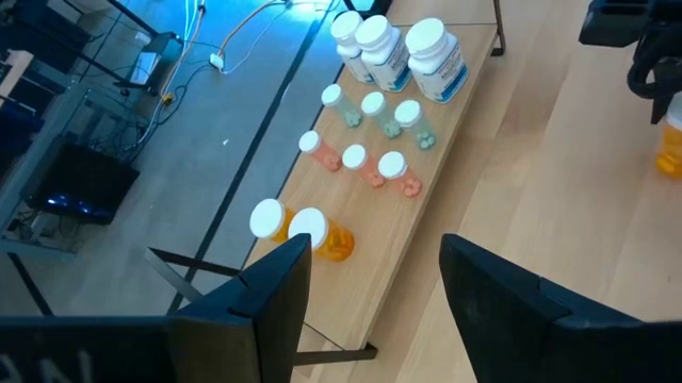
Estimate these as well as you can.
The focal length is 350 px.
**Question:** Can you tell me if the small medicine bottle located at (x=333, y=240) is right or left of the white bottle located at (x=437, y=63) in this shot?
**Answer:** left

**Question:** Seen from the wrist camera, is moving the white cap located at (x=309, y=222) toward the white bottle located at (x=437, y=63) a move to the right or to the left?
**Answer:** right

**Question:** Which vertical direction in the image should the gripper move in to avoid contact with the white bottle located at (x=437, y=63)?
**Answer:** down

**Question:** Looking at this image, if the gripper moves 600 mm forward, will the fingertips travel beyond the white bottle located at (x=437, y=63)?
**Answer:** yes

**Question:** Tell me if the white bottle located at (x=437, y=63) is up or down from the small medicine bottle located at (x=333, y=240) in this photo.
**Answer:** up

